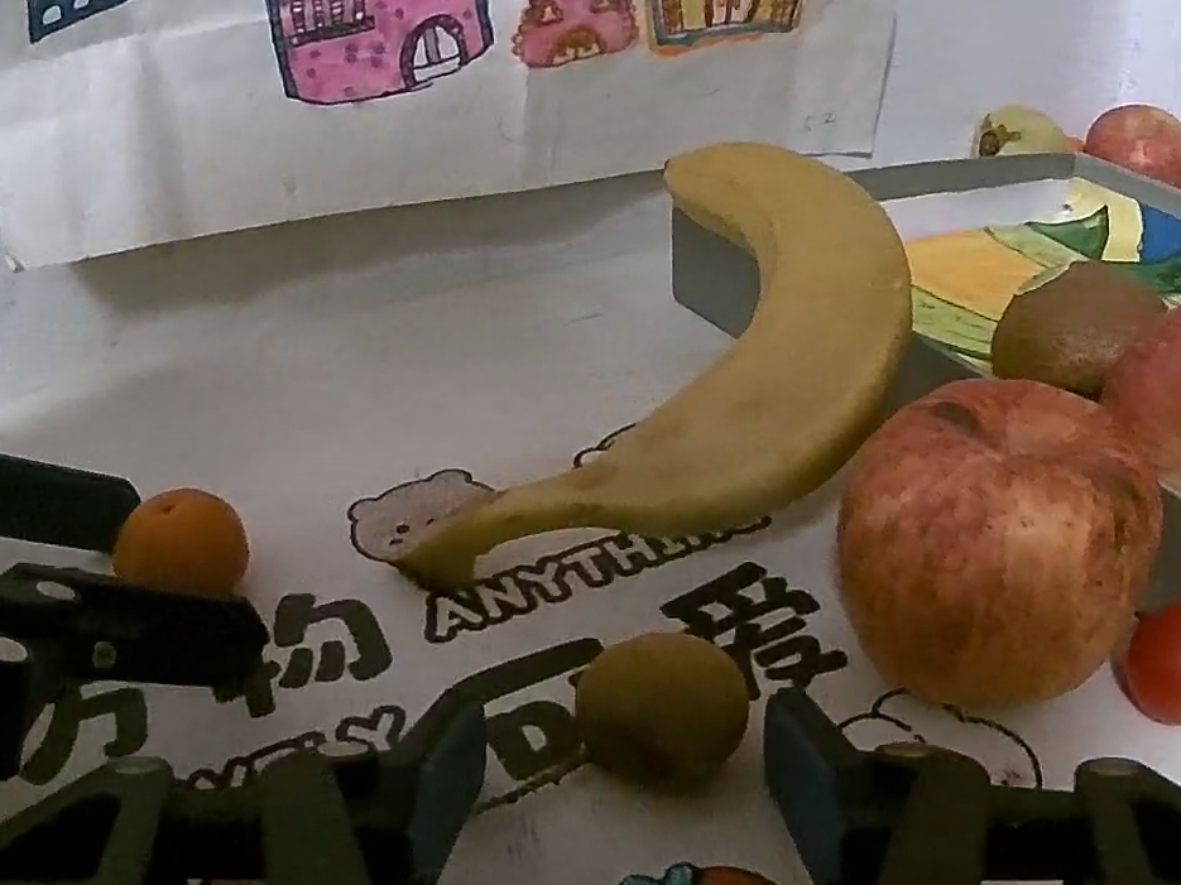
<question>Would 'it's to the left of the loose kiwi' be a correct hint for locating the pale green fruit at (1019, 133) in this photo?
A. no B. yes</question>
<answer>A</answer>
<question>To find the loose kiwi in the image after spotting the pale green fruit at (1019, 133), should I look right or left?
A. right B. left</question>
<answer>B</answer>
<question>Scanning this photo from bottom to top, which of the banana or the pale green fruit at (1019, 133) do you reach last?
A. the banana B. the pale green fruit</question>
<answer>B</answer>
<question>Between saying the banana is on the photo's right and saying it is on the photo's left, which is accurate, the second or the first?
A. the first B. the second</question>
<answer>A</answer>
